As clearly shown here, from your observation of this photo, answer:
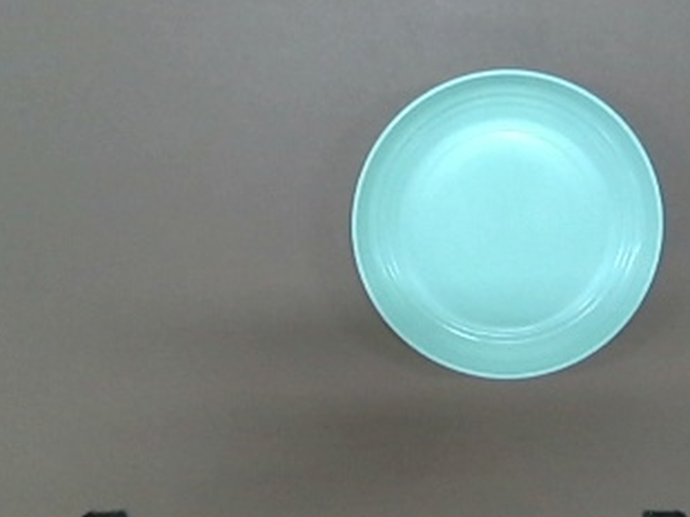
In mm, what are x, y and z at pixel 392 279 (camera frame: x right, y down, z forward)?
(32, 13, 564)

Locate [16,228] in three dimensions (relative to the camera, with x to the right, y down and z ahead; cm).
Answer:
(-21.8, -2.1, 60.6)

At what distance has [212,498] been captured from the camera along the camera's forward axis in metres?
0.620

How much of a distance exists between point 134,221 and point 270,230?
0.091m

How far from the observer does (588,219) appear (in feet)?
1.814

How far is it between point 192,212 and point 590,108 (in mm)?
270

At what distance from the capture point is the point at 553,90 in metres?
0.529

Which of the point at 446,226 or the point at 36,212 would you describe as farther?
the point at 36,212

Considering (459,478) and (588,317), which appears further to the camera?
(459,478)

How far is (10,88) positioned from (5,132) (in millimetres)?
30

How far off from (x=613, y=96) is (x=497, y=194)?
100 mm

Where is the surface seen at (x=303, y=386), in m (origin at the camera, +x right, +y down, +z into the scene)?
(-0.026, 0.086, 0.600)

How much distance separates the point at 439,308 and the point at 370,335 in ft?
0.170

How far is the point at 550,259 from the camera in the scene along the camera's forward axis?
0.560m

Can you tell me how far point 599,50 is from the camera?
0.541 m

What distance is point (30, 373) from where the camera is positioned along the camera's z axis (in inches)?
24.46

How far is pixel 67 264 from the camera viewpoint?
0.606 meters

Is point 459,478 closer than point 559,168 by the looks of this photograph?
No

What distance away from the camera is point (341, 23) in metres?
0.558

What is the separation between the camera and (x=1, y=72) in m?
0.590

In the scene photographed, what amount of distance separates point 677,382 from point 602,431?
61 millimetres
